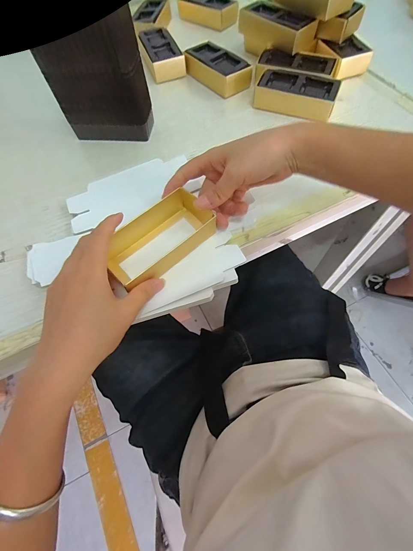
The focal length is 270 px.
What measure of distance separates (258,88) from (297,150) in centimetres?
22.8

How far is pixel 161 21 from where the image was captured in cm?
57.0

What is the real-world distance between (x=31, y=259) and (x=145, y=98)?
0.262m

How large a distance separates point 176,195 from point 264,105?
225 millimetres

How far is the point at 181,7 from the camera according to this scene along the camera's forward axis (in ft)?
1.804

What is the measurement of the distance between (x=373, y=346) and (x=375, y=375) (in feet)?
0.323

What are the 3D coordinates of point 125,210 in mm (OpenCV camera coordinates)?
(-98, -79, 329)

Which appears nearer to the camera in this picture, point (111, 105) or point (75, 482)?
point (111, 105)

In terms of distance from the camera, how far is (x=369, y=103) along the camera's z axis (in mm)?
433

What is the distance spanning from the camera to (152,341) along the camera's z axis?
0.377 m

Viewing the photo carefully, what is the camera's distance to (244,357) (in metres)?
0.381

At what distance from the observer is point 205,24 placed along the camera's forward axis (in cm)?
54.4

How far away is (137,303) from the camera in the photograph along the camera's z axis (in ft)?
0.794

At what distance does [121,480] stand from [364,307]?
978mm

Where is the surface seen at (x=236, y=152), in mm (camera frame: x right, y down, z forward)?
(27, -111, 245)

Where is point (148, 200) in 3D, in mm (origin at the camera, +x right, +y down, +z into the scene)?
(-71, -92, 332)

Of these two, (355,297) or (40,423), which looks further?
(355,297)

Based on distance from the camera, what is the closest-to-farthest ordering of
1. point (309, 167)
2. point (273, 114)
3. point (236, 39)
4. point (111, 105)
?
point (309, 167) → point (111, 105) → point (273, 114) → point (236, 39)

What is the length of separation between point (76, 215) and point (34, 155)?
147 millimetres

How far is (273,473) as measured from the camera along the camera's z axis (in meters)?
0.241

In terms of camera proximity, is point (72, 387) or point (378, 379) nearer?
point (72, 387)

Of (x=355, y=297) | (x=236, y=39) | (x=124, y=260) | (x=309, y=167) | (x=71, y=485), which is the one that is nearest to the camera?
(x=309, y=167)

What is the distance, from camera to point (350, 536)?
0.521 feet
